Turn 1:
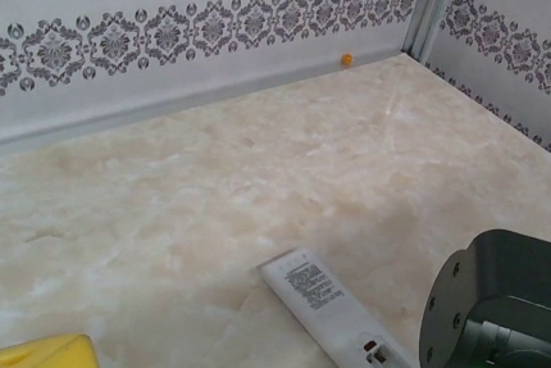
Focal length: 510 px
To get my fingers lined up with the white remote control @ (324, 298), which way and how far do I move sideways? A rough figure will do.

Maybe 0.02 metres left.

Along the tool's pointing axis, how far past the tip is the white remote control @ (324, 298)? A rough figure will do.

It's 0.26 metres.

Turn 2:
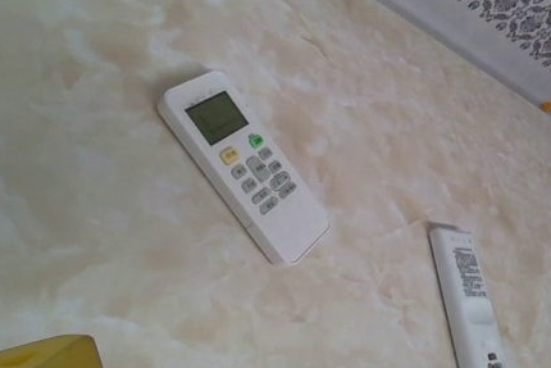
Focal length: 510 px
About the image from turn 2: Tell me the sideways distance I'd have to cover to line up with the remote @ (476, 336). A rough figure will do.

It comes to 0.10 metres right.

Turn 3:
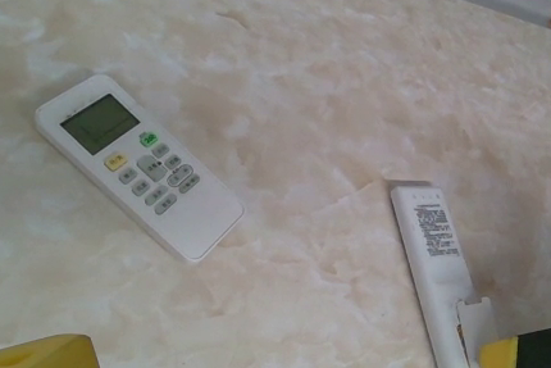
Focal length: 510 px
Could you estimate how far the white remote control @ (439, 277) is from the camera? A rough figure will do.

Somewhere near 0.38 metres.

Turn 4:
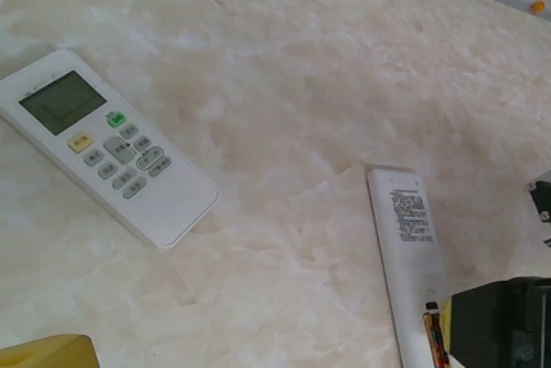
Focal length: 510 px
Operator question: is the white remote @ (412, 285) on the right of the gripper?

yes

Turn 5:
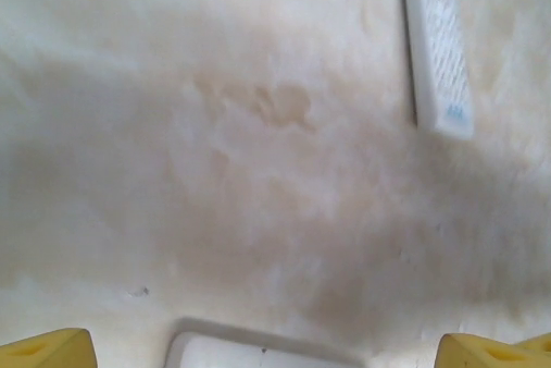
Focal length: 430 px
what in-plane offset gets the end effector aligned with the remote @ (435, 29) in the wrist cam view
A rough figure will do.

0.12 metres right and 0.04 metres up in the tool frame.

